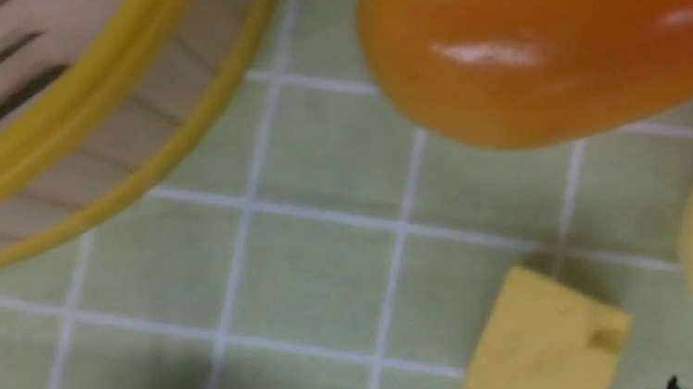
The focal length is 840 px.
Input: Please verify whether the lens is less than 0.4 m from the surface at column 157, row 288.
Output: Yes
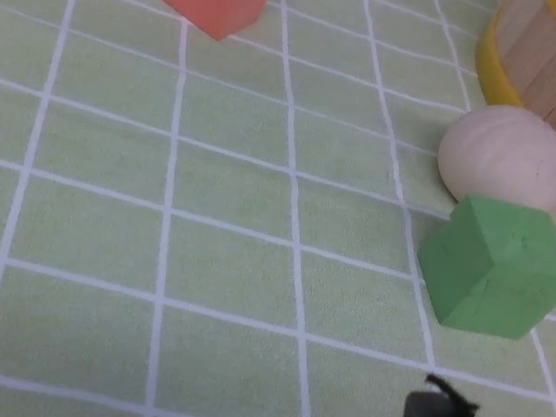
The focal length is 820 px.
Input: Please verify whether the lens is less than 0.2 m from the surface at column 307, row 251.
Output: No
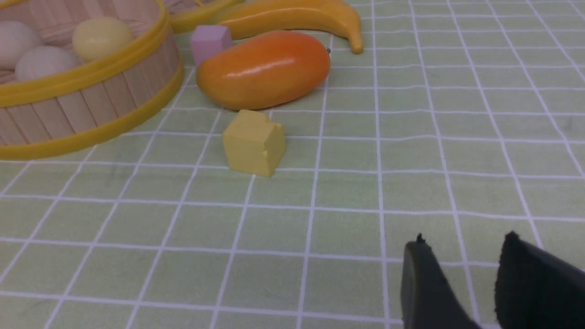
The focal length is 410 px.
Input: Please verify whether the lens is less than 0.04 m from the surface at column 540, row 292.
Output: No
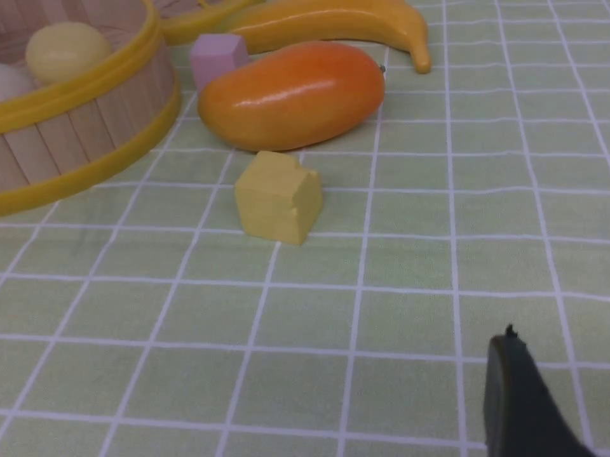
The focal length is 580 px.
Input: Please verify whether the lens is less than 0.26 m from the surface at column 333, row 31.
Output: No
